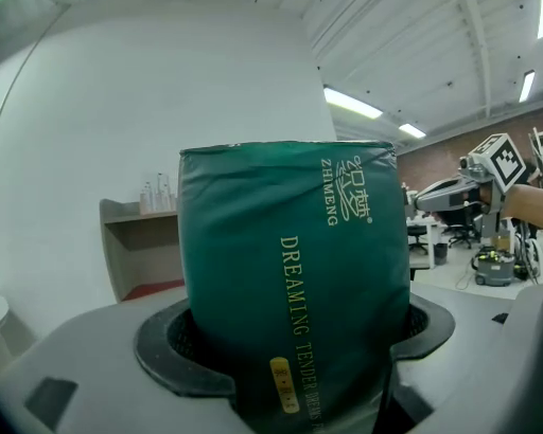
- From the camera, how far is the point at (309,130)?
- 29.4 in
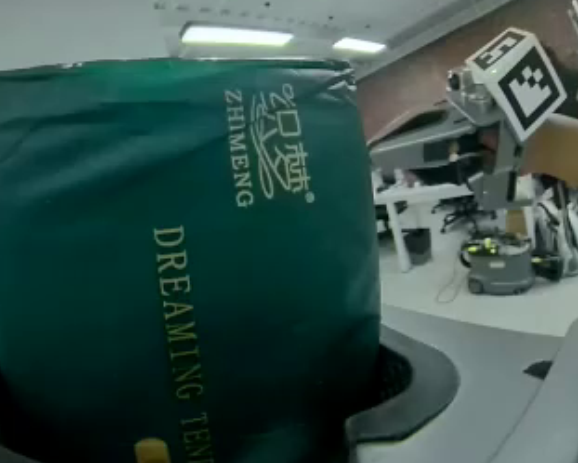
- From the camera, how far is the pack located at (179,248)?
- 2.9 in
